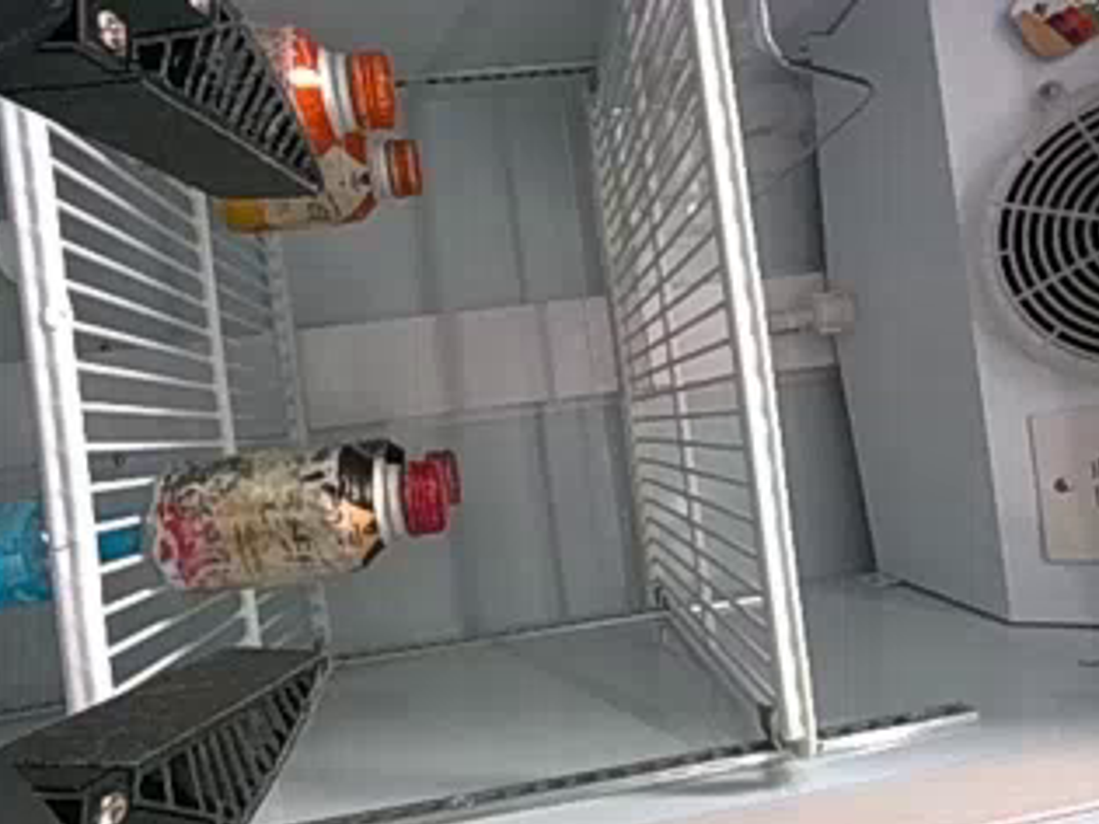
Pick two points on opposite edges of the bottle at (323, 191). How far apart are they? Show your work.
True size ≈ 12.6 cm
Endpoints: (238, 229), (416, 150)
Size in the image = √((416 - 238)² + (229 - 150)²) = 195 px
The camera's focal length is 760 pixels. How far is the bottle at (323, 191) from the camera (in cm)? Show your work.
Distance from the camera = focal length · true size / size in the image = 760 · 12.6 / 195 = 49.1 cm
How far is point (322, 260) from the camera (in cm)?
64.7
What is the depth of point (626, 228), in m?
0.59
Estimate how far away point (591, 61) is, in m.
0.62
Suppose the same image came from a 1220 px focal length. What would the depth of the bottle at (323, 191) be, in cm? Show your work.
Distance from the camera = focal length · true size / size in the image = 1220 · 12.6 / 195 = 78.8 cm
